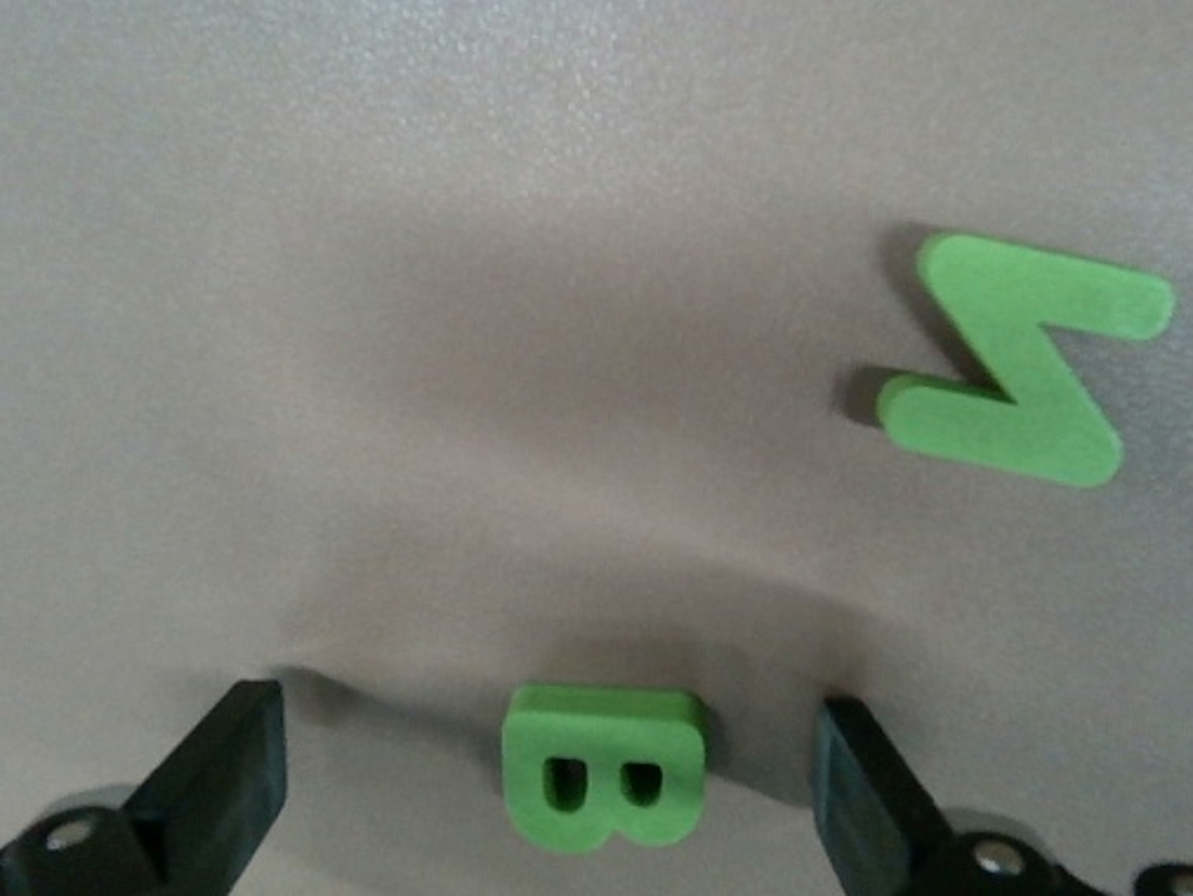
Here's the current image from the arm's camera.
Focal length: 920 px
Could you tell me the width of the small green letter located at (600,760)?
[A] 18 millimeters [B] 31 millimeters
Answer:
B
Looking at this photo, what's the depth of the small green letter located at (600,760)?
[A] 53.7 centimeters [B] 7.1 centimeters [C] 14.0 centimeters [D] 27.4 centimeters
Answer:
C
